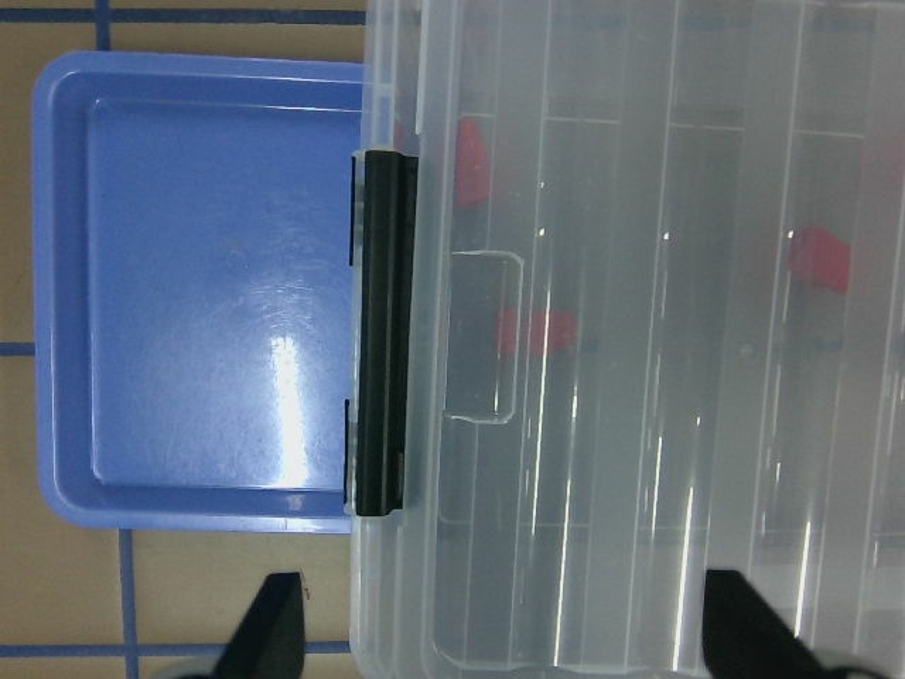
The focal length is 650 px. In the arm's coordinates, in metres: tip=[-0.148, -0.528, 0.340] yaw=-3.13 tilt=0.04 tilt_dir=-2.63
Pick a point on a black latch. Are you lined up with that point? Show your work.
Black latch: at (390, 173)
Going straight down, the gripper lands at: (459, 379)
Error right in the picture ≈ -0.037 m
Error up in the picture ≈ 0.125 m
Picture right, in the arm's axes = (cos(yaw), sin(yaw)) = (cos(-3.13), sin(-3.13)) = (-1.000, -0.012)
Picture up, in the arm's axes = (-sin(yaw), cos(yaw)) = (0.012, -1.000)
Move = error right × picture right + error up × picture up = -0.037 × (-1.000, -0.012) + 0.125 × (0.012, -1.000) = (0.038, -0.125) m
New position = tip + move = (-0.148, -0.528) + (0.038, -0.125) = (-0.110, -0.653) m
Length of the move = √(0.038² + (-0.125)²) = 0.131 m
Lined up (within 0.02 m)? 0.131 ≥ 0.02, so no
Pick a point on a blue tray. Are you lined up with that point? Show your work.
Blue tray: at (193, 276)
Going straight down, the gripper lands at: (459, 379)
Error right in the picture ≈ -0.195 m
Error up in the picture ≈ 0.080 m
Picture right, in the arm's axes = (cos(yaw), sin(yaw)) = (cos(-3.13), sin(-3.13)) = (-1.000, -0.012)
Picture up, in the arm's axes = (-sin(yaw), cos(yaw)) = (0.012, -1.000)
Move = error right × picture right + error up × picture up = -0.195 × (-1.000, -0.012) + 0.080 × (0.012, -1.000) = (0.196, -0.078) m
New position = tip + move = (-0.148, -0.528) + (0.196, -0.078) = (0.048, -0.606) m
Length of the move = √(0.196² + (-0.078)²) = 0.211 m
Lined up (within 0.02 m)? 0.211 ≥ 0.02, so no
